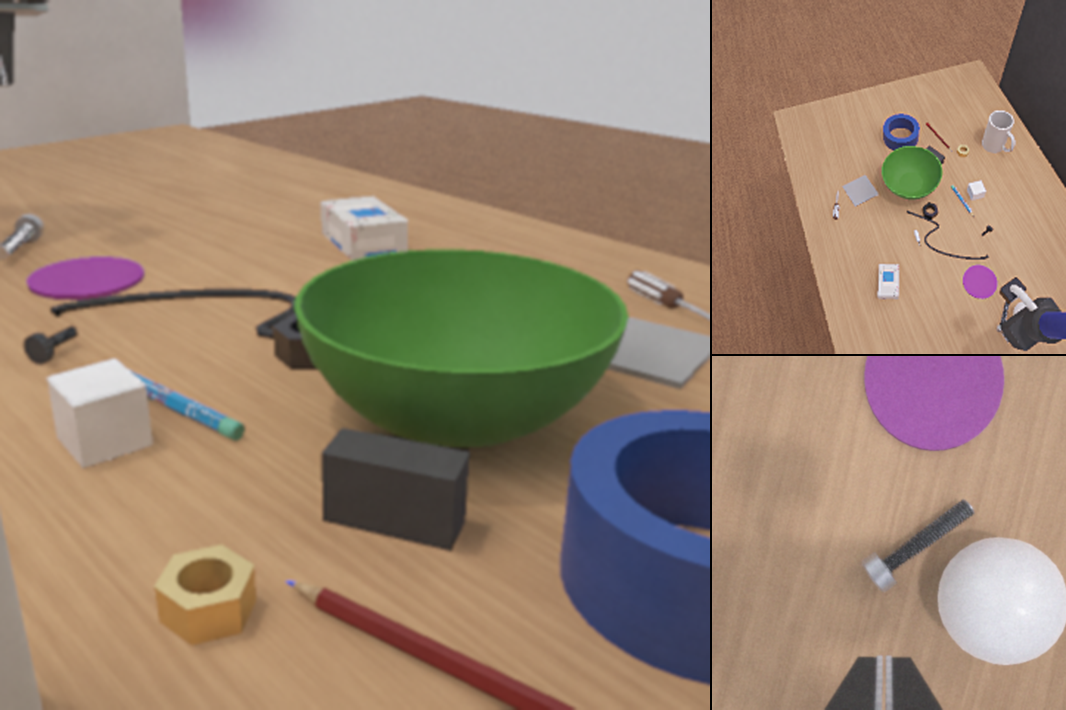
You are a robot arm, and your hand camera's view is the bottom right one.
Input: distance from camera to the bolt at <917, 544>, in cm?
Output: 21.1 cm
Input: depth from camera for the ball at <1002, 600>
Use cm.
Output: 16.6 cm
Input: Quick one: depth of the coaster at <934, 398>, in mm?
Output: 220 mm
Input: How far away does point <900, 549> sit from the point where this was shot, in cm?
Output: 21.2 cm
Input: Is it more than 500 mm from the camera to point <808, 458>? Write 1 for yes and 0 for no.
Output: 0
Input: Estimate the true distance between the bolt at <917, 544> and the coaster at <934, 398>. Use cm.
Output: 8.9 cm
